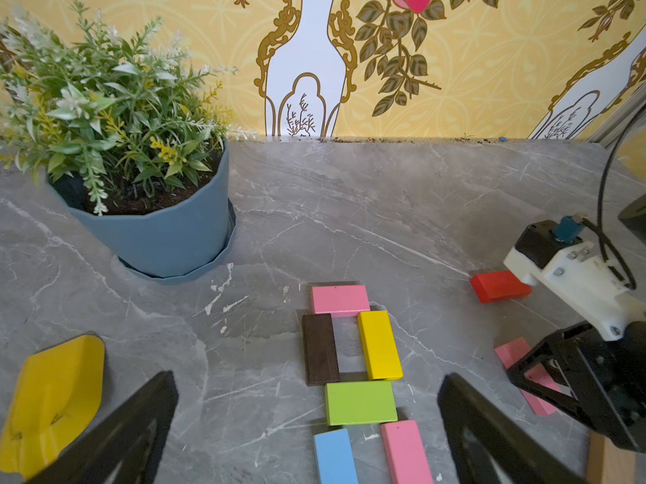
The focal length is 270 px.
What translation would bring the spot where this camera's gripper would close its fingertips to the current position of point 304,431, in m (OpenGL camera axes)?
(-0.009, -0.104, -0.139)

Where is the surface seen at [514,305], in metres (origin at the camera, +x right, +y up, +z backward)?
(0.225, -0.071, -0.343)

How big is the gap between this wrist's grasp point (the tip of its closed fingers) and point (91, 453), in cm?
5.9

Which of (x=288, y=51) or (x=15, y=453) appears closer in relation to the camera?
(x=15, y=453)

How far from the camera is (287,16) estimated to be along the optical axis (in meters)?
0.347

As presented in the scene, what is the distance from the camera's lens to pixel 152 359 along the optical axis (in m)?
0.242

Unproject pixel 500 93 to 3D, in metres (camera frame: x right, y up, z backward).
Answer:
(0.317, 0.253, -0.509)

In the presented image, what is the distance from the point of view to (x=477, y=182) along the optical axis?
0.466 m

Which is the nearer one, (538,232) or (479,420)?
(479,420)

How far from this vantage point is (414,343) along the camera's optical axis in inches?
11.64

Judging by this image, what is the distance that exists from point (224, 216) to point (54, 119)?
141mm

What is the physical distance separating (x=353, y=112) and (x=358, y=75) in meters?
0.058

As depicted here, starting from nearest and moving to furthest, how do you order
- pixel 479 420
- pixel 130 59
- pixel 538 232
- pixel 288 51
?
pixel 479 420, pixel 130 59, pixel 538 232, pixel 288 51

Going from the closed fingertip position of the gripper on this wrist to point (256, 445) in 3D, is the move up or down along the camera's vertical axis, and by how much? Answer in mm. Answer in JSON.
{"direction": "down", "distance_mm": 109}

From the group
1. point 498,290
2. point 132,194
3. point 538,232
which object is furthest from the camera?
point 498,290

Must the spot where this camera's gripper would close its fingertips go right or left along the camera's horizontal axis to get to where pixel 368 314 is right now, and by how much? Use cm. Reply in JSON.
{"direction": "right", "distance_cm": 5.4}

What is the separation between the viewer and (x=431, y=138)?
0.550 m

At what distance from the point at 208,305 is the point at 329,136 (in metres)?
0.356

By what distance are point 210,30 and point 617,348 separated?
505mm

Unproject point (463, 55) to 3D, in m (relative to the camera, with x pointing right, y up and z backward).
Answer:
(0.221, 0.279, -0.442)

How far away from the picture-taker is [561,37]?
45.2cm

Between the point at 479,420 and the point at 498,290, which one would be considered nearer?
the point at 479,420

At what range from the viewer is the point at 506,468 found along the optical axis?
0.070 m

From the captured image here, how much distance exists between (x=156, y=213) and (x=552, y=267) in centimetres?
30.4

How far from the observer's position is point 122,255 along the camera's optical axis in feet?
0.729

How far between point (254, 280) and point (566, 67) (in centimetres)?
62.8

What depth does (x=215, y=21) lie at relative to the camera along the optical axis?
1.093ft
